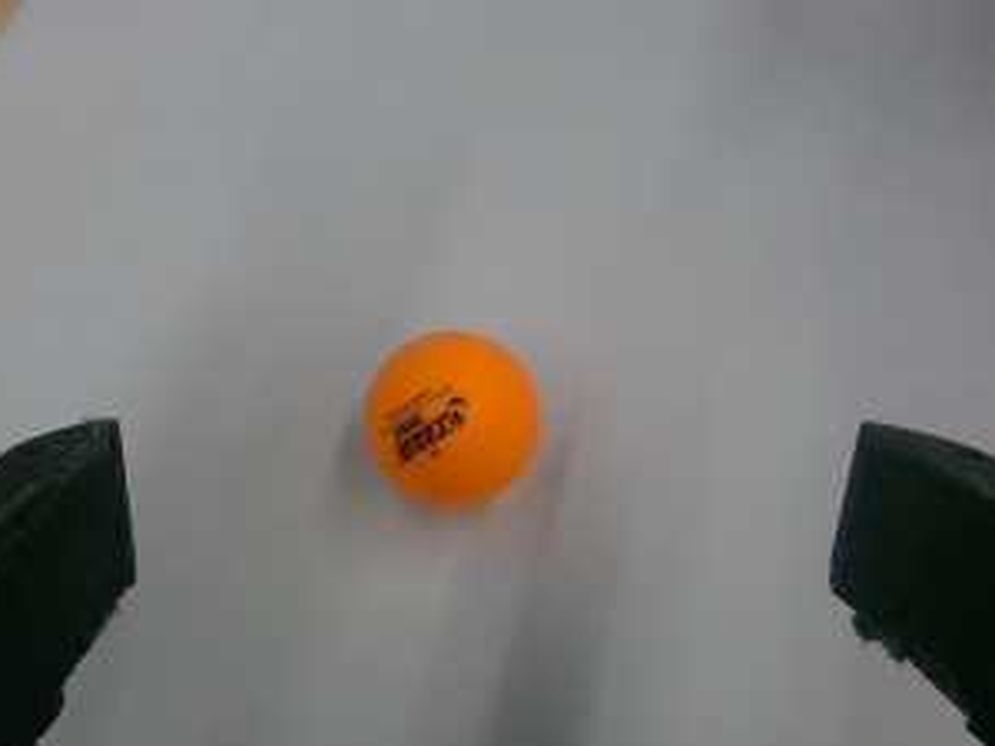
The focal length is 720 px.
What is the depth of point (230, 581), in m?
0.18
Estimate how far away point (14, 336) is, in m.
0.23
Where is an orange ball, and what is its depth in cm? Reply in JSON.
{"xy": [456, 406], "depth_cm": 15.1}
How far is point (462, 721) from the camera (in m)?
0.17
